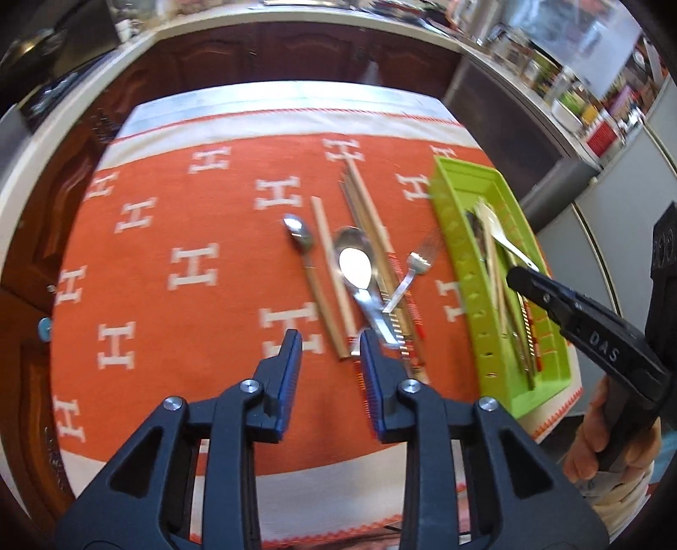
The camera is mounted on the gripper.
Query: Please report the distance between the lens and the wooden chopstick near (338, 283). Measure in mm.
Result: Its depth is about 237 millimetres.
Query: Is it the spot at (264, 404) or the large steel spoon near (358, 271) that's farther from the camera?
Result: The large steel spoon near (358, 271), I'd say.
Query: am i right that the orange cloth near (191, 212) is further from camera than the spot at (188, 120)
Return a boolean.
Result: false
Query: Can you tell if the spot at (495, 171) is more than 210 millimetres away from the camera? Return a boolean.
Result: true
